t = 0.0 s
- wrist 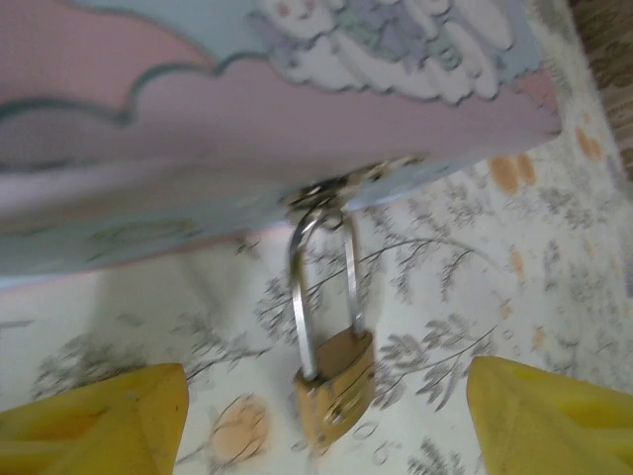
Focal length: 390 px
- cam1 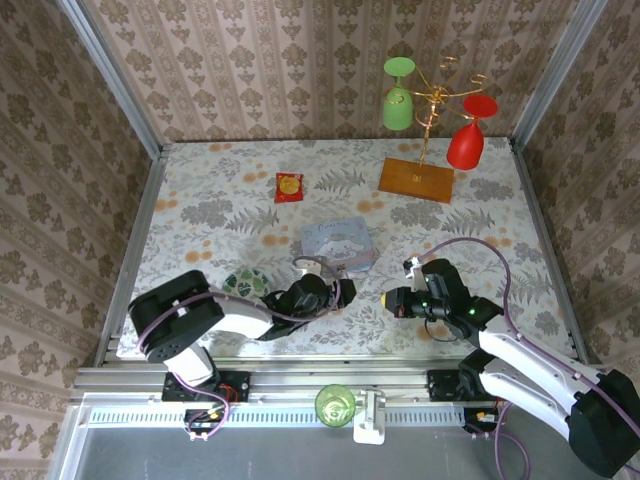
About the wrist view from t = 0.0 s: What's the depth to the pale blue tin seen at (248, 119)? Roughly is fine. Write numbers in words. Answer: Forty-five millimetres
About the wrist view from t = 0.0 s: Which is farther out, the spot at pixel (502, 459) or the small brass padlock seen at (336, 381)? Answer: The small brass padlock seen at (336, 381)
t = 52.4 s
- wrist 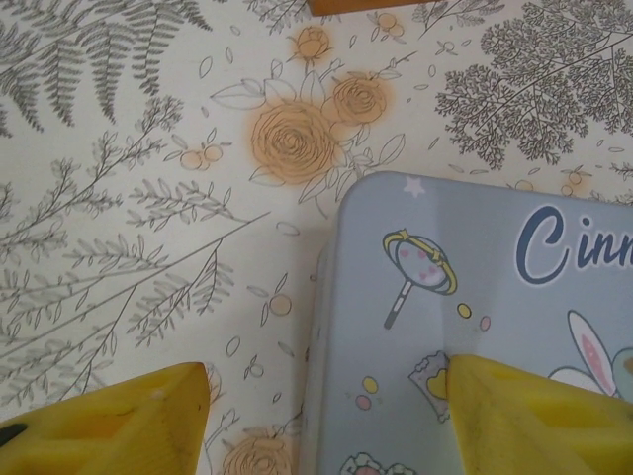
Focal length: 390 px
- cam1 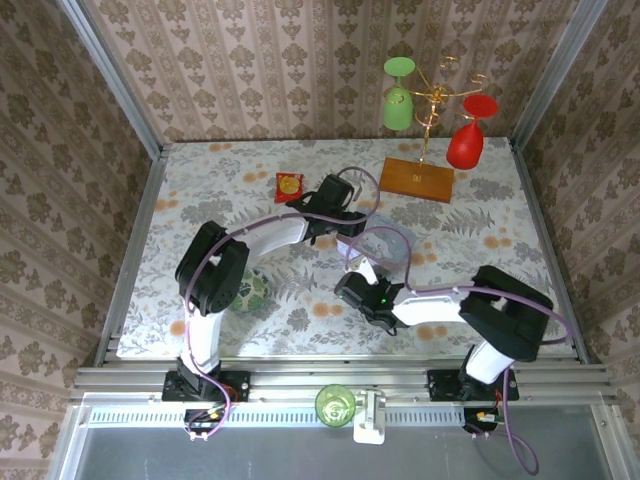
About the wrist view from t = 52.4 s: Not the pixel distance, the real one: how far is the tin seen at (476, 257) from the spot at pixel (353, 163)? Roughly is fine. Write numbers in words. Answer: Ninety-five millimetres
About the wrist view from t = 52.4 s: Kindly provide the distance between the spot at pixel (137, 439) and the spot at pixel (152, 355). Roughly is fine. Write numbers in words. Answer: One hundred one millimetres
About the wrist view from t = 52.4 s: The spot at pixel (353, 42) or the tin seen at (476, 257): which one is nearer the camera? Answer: The tin seen at (476, 257)
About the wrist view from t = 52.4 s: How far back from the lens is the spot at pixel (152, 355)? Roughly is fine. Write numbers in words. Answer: One hundred fifty-five millimetres
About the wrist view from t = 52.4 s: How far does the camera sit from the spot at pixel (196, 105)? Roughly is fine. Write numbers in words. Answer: One hundred eighty-three millimetres
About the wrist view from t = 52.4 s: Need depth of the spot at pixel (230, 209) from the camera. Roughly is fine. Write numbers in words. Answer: One hundred seventy-three millimetres
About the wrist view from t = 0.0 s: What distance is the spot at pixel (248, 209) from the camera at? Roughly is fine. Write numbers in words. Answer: Eighty-four millimetres
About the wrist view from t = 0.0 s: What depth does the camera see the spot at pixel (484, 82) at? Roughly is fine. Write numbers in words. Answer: Ninety-two millimetres
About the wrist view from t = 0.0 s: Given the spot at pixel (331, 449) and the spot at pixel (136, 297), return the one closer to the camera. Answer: The spot at pixel (136, 297)
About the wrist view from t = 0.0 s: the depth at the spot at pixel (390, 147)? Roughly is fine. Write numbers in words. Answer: Sixty-three millimetres
